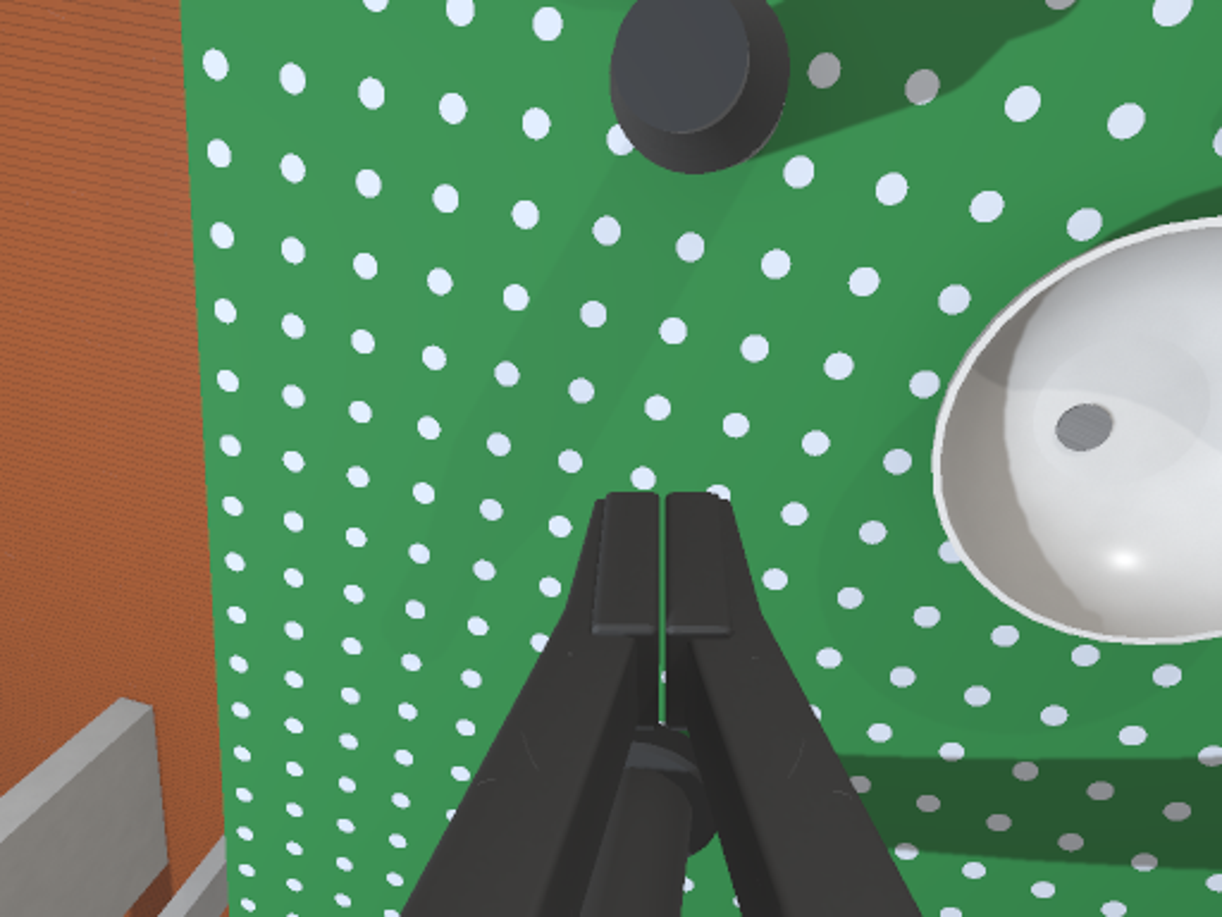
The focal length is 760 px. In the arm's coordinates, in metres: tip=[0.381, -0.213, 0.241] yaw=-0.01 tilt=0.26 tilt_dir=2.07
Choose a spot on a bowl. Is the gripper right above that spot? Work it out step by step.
Bowl: at (1120, 497)
Spot straight below the gripper: (734, 279)
Error right in the image ~ 0.170 m
Error up in the image ~ -0.091 m
Image right, in the arm's axes = (cos(yaw), sin(yaw)) = (cos(-0.01), sin(-0.01)) = (1.000, -0.010)
Image up, in the arm's axes = (-sin(yaw), cos(yaw)) = (0.010, 1.000)
Move = error right * image right + error up * image up = 0.170 * (1.000, -0.010) + (-0.091) * (0.010, 1.000) = (0.169, -0.093) m
Target = tip + move = (0.381, -0.213) + (0.169, -0.093) = (0.550, -0.306) m
Length of the move = sqrt(0.169**2 + (-0.093)**2) = 0.193 m
Lined up (within 0.02 m)? 0.193 >= 0.02, so no
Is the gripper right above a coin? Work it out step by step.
Coin: at (1084, 426)
Spot straight below the gripper: (734, 279)
Error right in the image ~ 0.149 m
Error up in the image ~ -0.059 m
Image right, in the arm's axes = (cos(yaw), sin(yaw)) = (cos(-0.01), sin(-0.01)) = (1.000, -0.010)
Image up, in the arm's axes = (-sin(yaw), cos(yaw)) = (0.010, 1.000)
Move = error right * image right + error up * image up = 0.149 * (1.000, -0.010) + (-0.059) * (0.010, 1.000) = (0.148, -0.060) m
Target = tip + move = (0.381, -0.213) + (0.148, -0.060) = (0.529, -0.273) m
Length of the move = sqrt(0.148**2 + (-0.060)**2) = 0.160 m
Lined up (within 0.02 m)? 0.160 >= 0.02, so no
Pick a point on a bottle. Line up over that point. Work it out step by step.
Bottle: at (700, 79)
Spot straight below the gripper: (734, 279)
Error right in the image ~ -0.005 m
Error up in the image ~ 0.067 m
Image right, in the arm's axes = (cos(yaw), sin(yaw)) = (cos(-0.01), sin(-0.01)) = (1.000, -0.010)
Image up, in the arm's axes = (-sin(yaw), cos(yaw)) = (0.010, 1.000)
Move = error right * image right + error up * image up = -0.005 * (1.000, -0.010) + 0.067 * (0.010, 1.000) = (-0.004, 0.067) m
Target = tip + move = (0.381, -0.213) + (-0.004, 0.067) = (0.377, -0.146) m
Length of the move = sqrt((-0.004)**2 + 0.067**2) = 0.067 m
Lined up before the move (within 0.02 m)? 0.067 >= 0.02, so no
